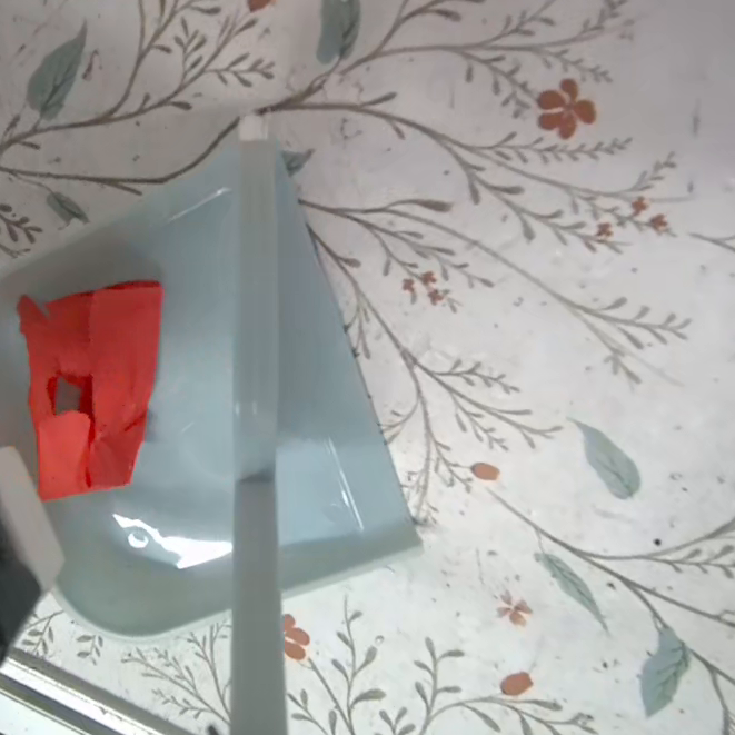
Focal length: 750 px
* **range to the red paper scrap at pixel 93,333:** 8.9 inches
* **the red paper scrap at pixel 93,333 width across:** 1.5 inches
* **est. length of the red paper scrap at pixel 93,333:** 2.3 inches
